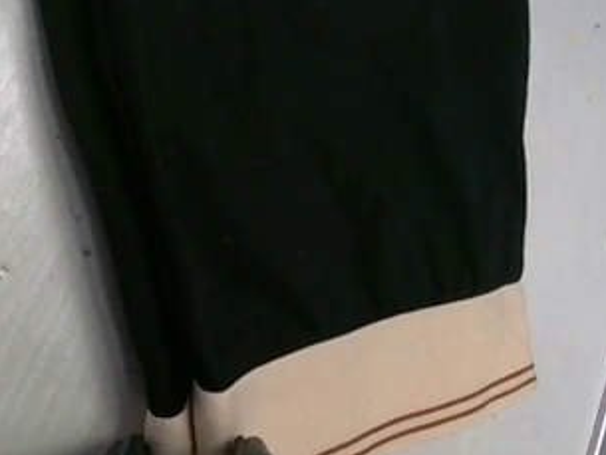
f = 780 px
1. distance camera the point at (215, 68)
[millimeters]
158
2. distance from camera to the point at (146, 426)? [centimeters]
14.7
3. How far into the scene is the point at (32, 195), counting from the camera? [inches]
5.1
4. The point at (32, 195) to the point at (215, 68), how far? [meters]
0.048
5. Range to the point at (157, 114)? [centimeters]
14.3
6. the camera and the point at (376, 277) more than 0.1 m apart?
yes
